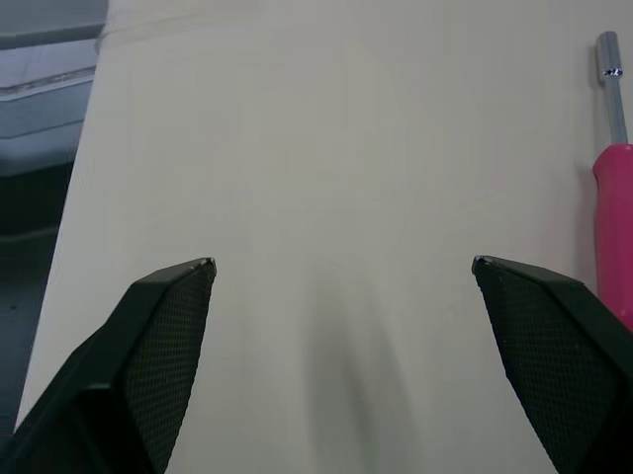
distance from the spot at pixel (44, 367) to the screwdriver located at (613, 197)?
About 25.2cm.

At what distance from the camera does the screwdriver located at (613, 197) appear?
15.5cm or so.

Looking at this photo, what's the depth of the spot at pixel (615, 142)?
The depth is 17.9cm.

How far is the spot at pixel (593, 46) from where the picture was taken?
Close to 21.3cm.

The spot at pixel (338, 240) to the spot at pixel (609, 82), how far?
Best guess: 16.6cm.

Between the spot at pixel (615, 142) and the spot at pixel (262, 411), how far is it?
20.0cm

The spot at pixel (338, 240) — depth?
Its depth is about 17.7cm.

